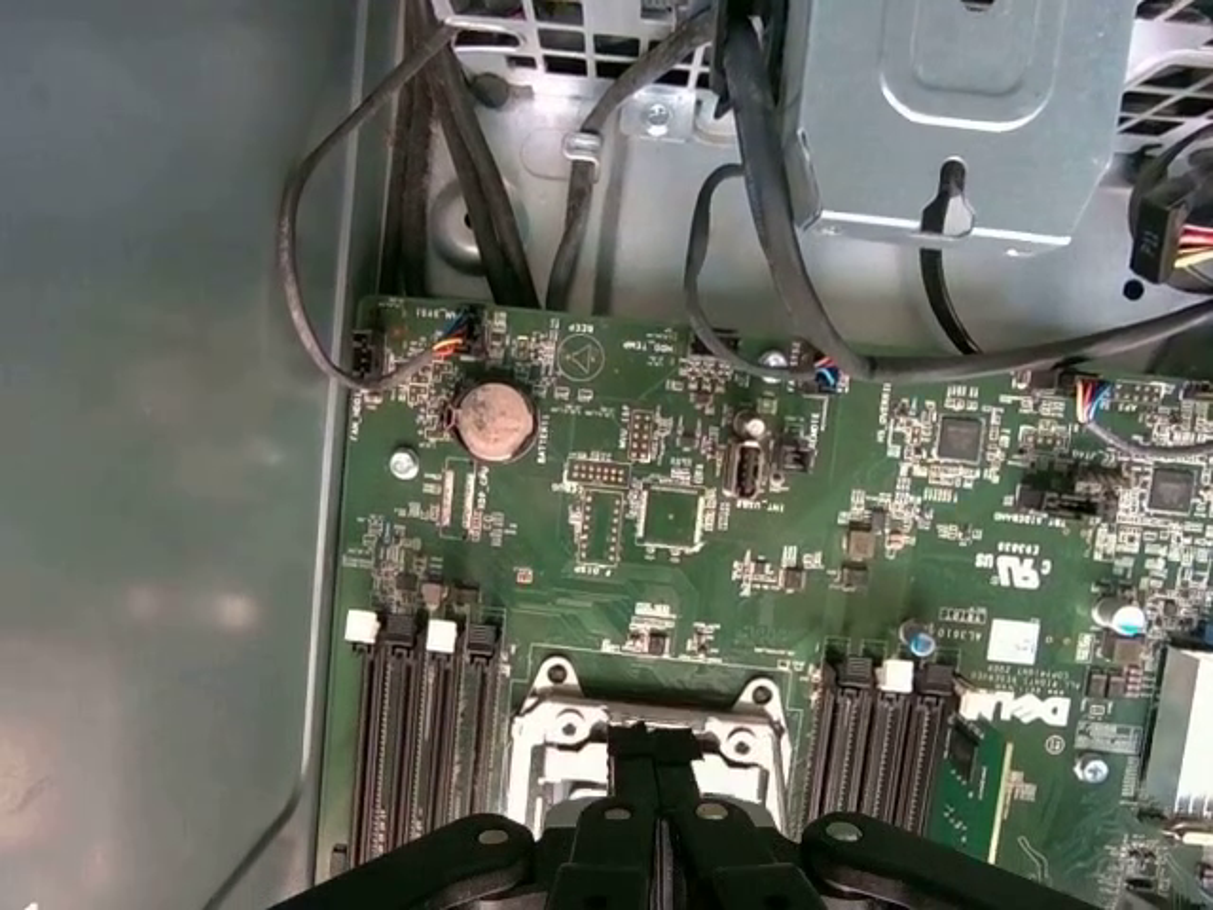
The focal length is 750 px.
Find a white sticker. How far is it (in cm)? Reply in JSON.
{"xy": [1013, 639], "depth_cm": 20.2}
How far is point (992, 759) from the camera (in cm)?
17.5
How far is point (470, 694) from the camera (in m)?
0.203
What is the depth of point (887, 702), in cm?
19.3
